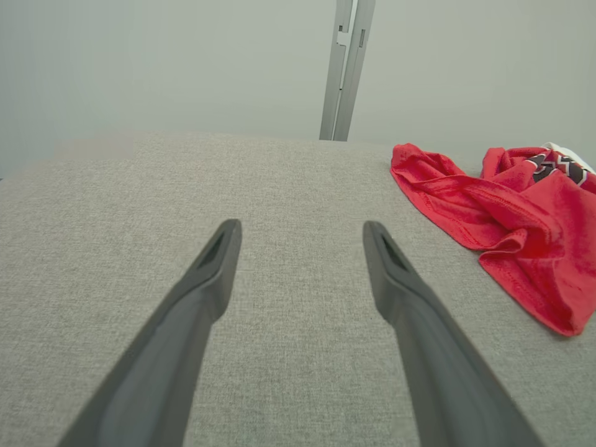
The camera sees the surface at (x=9, y=81) at a depth of 66.2 centimetres.
The range offset of the surface at (x=575, y=207) beyond the surface at (x=74, y=366) is 9.6 centimetres.
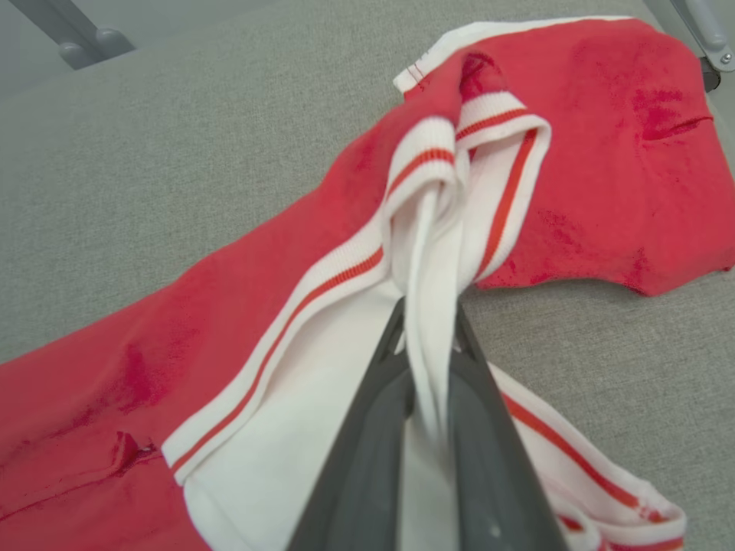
The camera sees the surface at (x=297, y=117) at a depth of 26.0 centimetres.
The range offset of the surface at (x=139, y=52) beyond the surface at (x=669, y=270) is 16.9 centimetres.
